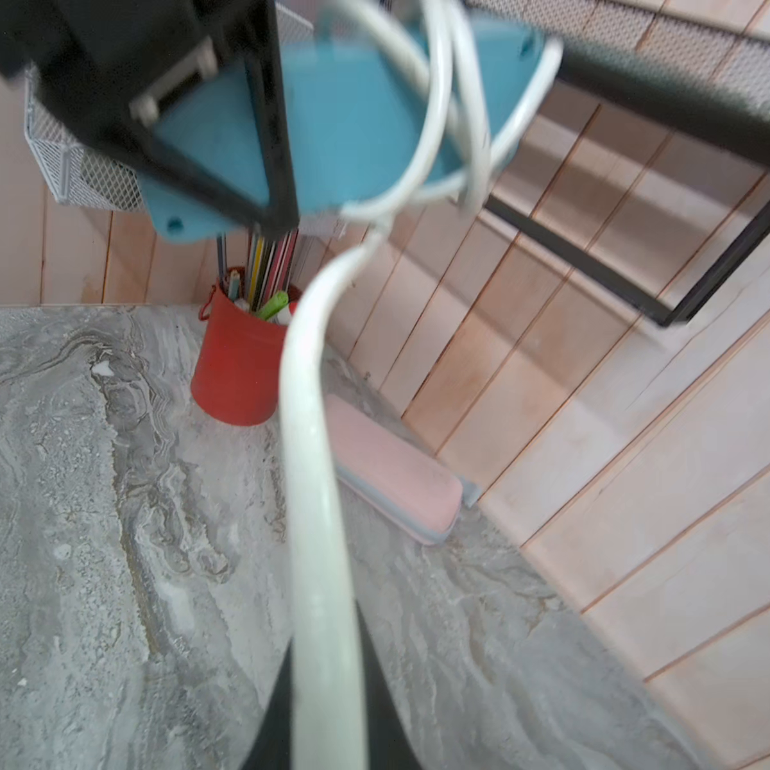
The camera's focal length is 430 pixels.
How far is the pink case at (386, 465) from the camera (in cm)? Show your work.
Real size: about 6.9 cm
Opposite edges: (362, 497), (406, 441)
Size in pixels = sqrt((406 - 362)^2 + (497 - 441)^2) = 71 px
Depth = focal length * real size / size in pixels = 430 * 6.9 / 71 = 41.8 cm
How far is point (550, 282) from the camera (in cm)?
44.5
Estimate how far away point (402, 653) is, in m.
0.315
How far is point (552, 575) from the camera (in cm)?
43.5
